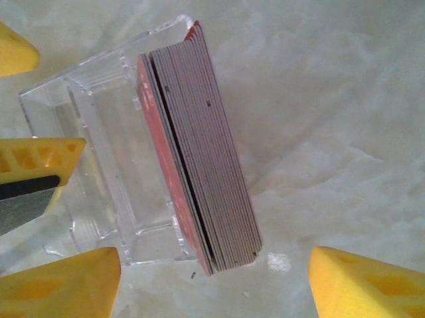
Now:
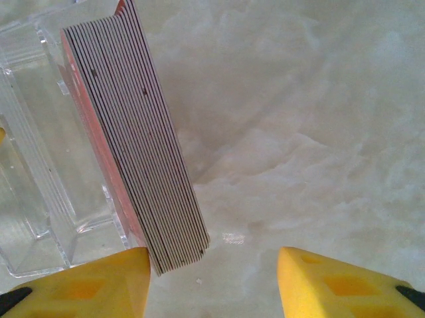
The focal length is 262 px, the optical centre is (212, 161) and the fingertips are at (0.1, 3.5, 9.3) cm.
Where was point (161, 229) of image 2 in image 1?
[217, 230]
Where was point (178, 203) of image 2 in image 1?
[234, 206]
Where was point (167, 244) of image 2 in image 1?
[222, 244]
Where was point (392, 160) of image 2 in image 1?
out of view
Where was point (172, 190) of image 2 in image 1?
[230, 193]
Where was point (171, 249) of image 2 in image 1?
[226, 249]
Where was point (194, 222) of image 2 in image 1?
[248, 224]
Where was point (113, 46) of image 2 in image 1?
[184, 66]
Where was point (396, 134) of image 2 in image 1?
out of view
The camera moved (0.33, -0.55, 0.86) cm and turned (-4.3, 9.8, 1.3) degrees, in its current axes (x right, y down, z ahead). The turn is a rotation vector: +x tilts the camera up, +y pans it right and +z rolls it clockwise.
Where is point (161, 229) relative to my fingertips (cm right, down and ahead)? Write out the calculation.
In image 1: (217, 230)
Lens distortion: small
With the camera's turn undone = (217, 230) rotated by (4.3, -9.8, -1.3) degrees = (173, 210)
Disparity in y = 210 - 229 = -19 px
Pixels from centre = 210 - 161 = 49 px
Depth = (focal length * move down - pixels from centre * move ahead) / disparity = (262 * (-0.55) - 49 * 0.86) / (-19) = (-144.1 - 42.14) / (-19) = -186.24 / (-19) = 9.8 cm
Right of the camera = (x - centre x) * depth / focal length = (161 - 212) * 9.8 / 262 = -1.9 cm
Down from the camera = (y - centre y) * depth / focal length = (229 - 161) * 9.8 / 262 = 2.5 cm
From the fingertips = (right, down, depth) - fingertips = (-1.9, 2.5, 9.8) - (0.1, 3.5, 9.3) = (-2.0, -1.0, 0.5) cm
Between the fingers? maybe
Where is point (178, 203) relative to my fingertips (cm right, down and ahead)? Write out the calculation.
In image 1: (234, 206)
Lens distortion: small
With the camera's turn undone = (234, 206) rotated by (4.3, -9.8, -1.3) degrees = (190, 186)
Disparity in y = 186 - 203 = -17 px
Pixels from centre = 186 - 161 = 25 px
Depth = (focal length * move down - pixels from centre * move ahead) / disparity = (262 * (-0.55) - 25 * 0.86) / (-17) = (-144.1 - 21.5) / (-17) = -165.6 / (-17) = 9.7 cm
Right of the camera = (x - centre x) * depth / focal length = (178 - 212) * 9.7 / 262 = -1.3 cm
Down from the camera = (y - centre y) * depth / focal length = (203 - 161) * 9.7 / 262 = 1.6 cm
From the fingertips = (right, down, depth) - fingertips = (-1.3, 1.6, 9.7) - (0.1, 3.5, 9.3) = (-1.4, -1.9, 0.4) cm
Between the fingers? maybe
